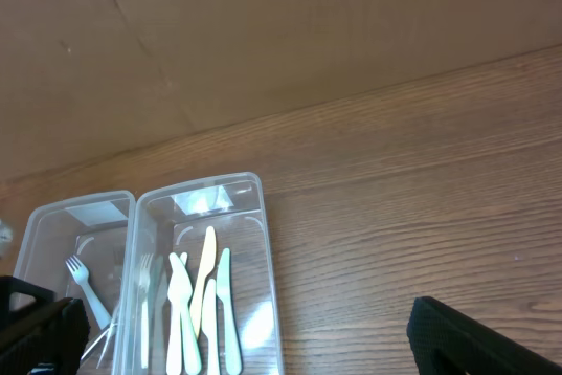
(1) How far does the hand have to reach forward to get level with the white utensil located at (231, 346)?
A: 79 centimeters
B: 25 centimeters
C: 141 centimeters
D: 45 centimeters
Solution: B
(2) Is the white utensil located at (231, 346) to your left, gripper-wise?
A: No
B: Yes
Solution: B
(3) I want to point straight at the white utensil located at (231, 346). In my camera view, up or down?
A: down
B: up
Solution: A
